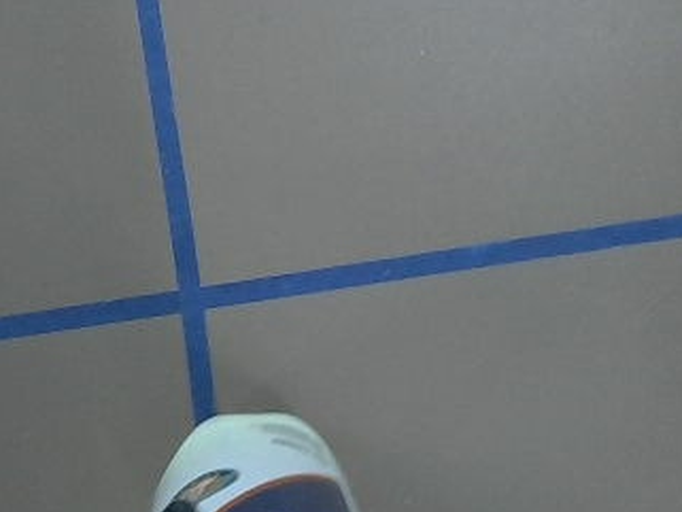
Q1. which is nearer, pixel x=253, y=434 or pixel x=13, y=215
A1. It looks like pixel x=253, y=434 is nearer.

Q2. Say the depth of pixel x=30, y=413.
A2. Pixel x=30, y=413 sits about 0.414 m away.

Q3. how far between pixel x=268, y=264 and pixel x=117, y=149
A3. Somewhere around 0.084 m.

